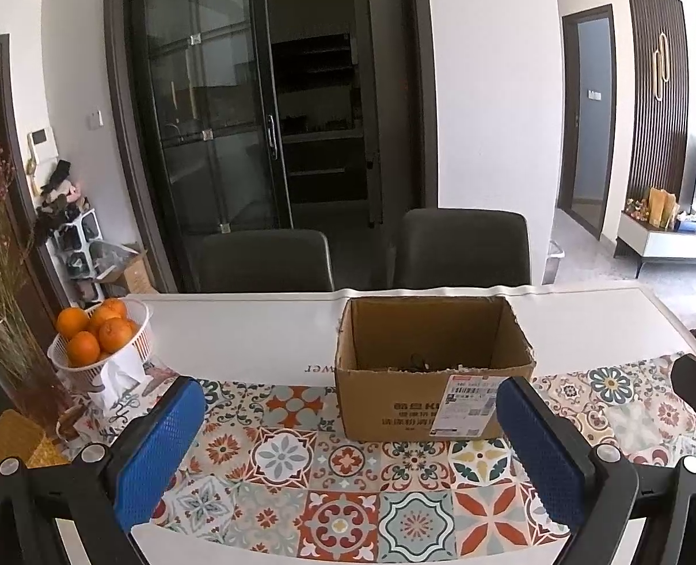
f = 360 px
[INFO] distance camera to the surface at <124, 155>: 1.5 metres.
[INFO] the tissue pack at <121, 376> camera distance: 0.5 metres.
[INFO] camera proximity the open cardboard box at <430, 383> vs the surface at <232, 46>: The open cardboard box at <430, 383>.
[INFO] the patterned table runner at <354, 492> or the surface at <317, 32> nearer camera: The patterned table runner at <354, 492>.
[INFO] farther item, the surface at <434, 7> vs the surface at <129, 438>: The surface at <434, 7>.
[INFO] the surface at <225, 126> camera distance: 1.6 metres.
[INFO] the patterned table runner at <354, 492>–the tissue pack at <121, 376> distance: 0.4 metres.
